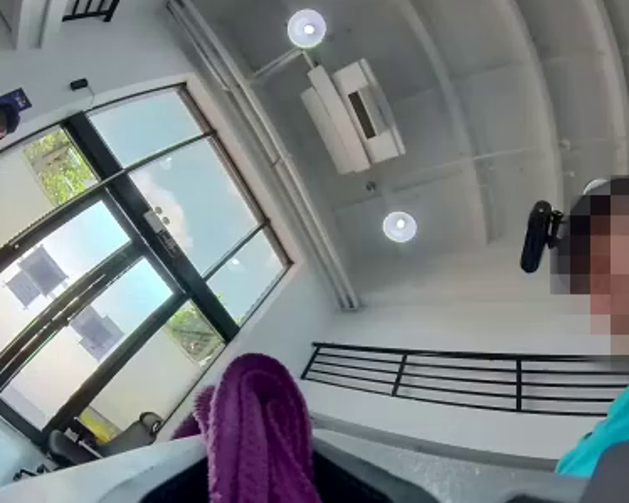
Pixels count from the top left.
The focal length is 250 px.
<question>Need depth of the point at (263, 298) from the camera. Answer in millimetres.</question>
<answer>4092</answer>
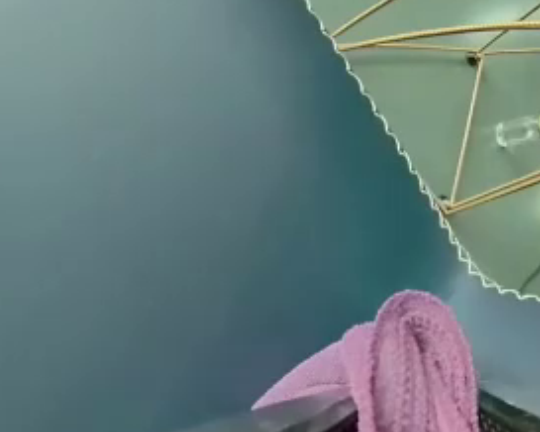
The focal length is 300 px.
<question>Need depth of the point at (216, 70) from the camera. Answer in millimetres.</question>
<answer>132</answer>
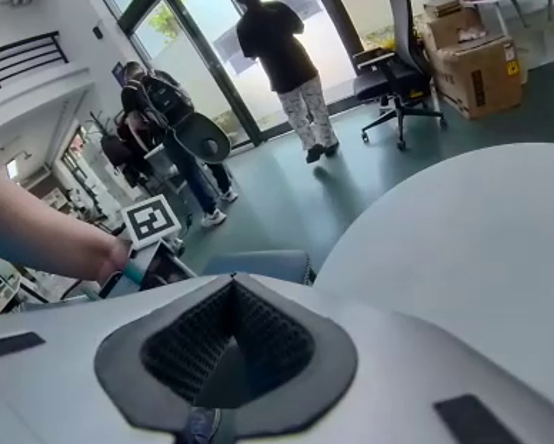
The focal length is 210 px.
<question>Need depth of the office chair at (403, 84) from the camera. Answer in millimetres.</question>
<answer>1204</answer>
